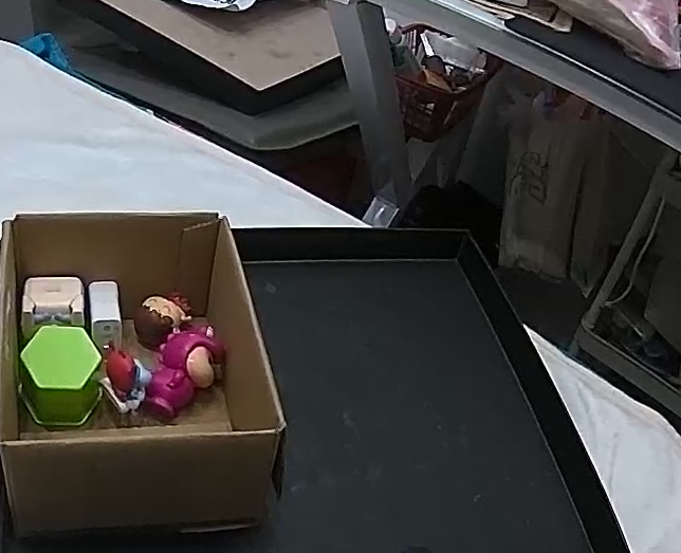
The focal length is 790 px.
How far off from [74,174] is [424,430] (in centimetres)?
41.2

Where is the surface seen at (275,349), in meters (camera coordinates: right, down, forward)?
(-0.050, 0.055, 0.597)

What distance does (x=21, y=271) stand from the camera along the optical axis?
20.52 inches

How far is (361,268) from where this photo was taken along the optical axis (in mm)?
695

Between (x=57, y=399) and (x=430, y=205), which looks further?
(x=430, y=205)

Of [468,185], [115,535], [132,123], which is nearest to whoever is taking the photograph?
[115,535]

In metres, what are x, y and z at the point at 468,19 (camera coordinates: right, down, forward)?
(0.119, -0.223, 0.657)

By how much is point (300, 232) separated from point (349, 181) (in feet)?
1.767

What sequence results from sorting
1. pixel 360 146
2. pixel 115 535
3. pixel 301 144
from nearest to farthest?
1. pixel 115 535
2. pixel 301 144
3. pixel 360 146

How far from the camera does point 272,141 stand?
0.905m

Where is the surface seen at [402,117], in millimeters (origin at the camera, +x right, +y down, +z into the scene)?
(81, -197, 967)

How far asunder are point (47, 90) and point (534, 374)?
61.2 cm

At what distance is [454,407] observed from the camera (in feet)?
1.949

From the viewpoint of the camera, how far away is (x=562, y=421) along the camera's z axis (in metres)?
0.579

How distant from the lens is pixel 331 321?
634 millimetres

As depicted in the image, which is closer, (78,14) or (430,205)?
(78,14)

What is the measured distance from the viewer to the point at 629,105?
608 mm

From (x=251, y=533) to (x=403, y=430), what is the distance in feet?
0.483

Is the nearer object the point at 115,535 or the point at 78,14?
the point at 115,535

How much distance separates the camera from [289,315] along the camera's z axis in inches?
24.75

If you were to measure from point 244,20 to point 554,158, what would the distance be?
0.481m

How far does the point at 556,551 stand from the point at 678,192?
0.518 metres

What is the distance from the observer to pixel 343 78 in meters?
1.082
